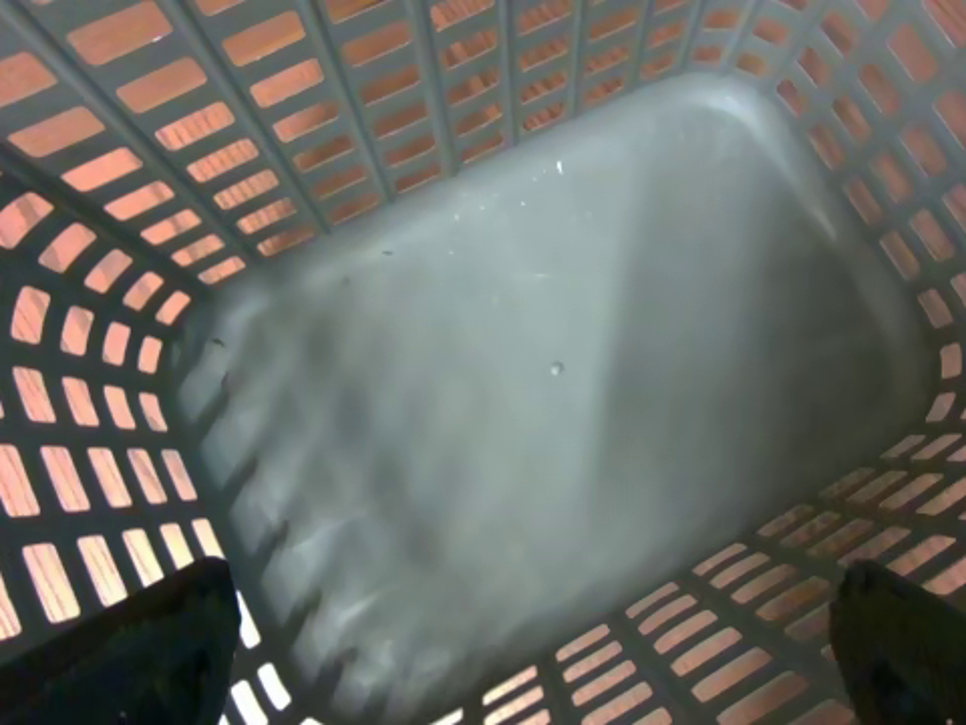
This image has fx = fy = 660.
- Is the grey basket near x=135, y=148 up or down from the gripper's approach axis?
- Up
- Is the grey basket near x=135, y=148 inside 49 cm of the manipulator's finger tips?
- Yes
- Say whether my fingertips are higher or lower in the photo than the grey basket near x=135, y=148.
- Lower
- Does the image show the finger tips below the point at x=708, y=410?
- Yes
